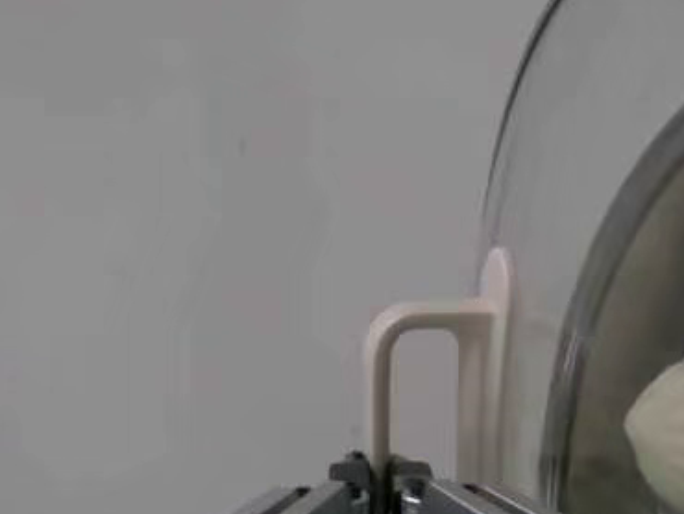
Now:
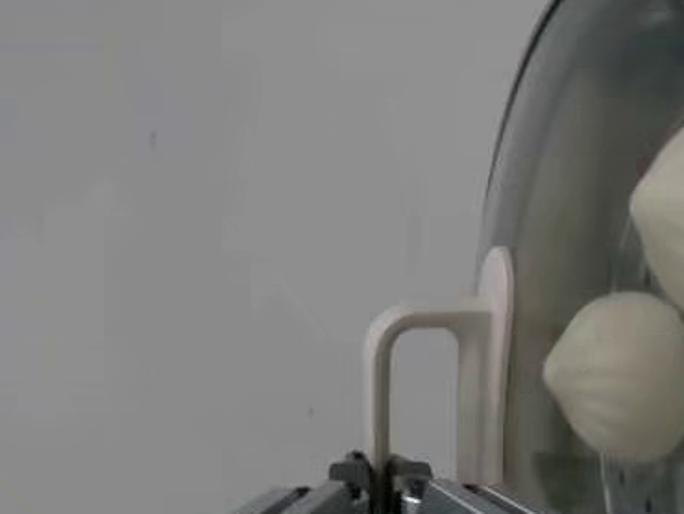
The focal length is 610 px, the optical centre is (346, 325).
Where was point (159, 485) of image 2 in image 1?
[196, 485]
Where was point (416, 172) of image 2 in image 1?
[491, 216]
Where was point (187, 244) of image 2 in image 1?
[261, 254]
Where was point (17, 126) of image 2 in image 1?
[116, 119]
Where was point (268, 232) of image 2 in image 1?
[341, 253]
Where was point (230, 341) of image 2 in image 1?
[288, 353]
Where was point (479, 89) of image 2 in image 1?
[561, 146]
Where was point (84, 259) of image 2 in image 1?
[159, 254]
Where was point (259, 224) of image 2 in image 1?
[334, 244]
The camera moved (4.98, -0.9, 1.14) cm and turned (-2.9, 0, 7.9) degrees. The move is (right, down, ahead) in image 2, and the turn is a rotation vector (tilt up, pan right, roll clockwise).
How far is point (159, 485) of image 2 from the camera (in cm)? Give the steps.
Same point in image 1: (196, 485)
Lens distortion: small
With the camera's turn undone = (196, 485) rotated by (2.9, 0, -7.9) degrees = (219, 471)
Parallax in x = 219 - 159 = 60 px
Pixels from centre = 219 - 346 = -127 px
Depth = (focal length * move right - pixels from centre * move ahead) / parallax = (610 * 4.98 - (-127) * 1.14) / 60 = (3037.8 - (-144.78)) / 60 = 3182.58 / 60 = 53.0 cm
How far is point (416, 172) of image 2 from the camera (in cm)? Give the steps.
Same point in image 1: (491, 216)
Lens distortion: small
With the camera's turn undone = (491, 216) rotated by (2.9, 0, -7.9) degrees = (474, 165)
Parallax in x = 474 - 416 = 58 px
Pixels from centre = 474 - 346 = 128 px
Depth = (focal length * move right - pixels from centre * move ahead) / parallax = (610 * 4.98 - 128 * 1.14) / 58 = (3037.8 - 145.92) / 58 = 2891.88 / 58 = 49.9 cm
